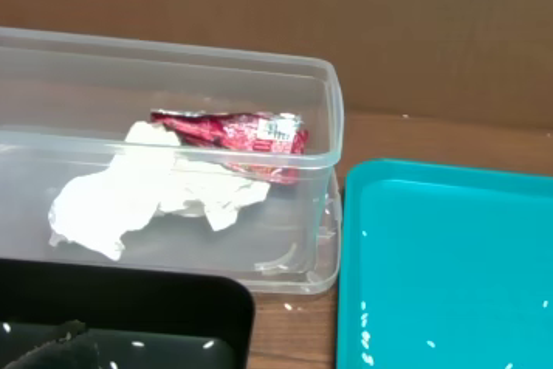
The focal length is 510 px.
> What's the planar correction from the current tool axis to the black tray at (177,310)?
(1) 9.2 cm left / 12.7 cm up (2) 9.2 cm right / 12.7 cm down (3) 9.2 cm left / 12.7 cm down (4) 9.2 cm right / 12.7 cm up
(3)
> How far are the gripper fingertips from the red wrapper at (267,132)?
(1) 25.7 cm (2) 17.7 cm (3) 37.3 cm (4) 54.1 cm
(3)
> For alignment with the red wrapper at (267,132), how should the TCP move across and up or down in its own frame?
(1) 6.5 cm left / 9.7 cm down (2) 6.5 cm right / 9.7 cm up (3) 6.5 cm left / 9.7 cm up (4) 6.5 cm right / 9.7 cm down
(1)
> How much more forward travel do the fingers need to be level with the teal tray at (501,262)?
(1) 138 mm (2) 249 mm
(2)
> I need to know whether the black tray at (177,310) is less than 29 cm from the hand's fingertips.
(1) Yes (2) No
(1)
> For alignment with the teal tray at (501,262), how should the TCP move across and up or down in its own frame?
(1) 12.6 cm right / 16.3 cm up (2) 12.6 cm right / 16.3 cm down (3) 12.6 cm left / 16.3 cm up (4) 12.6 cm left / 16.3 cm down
(2)
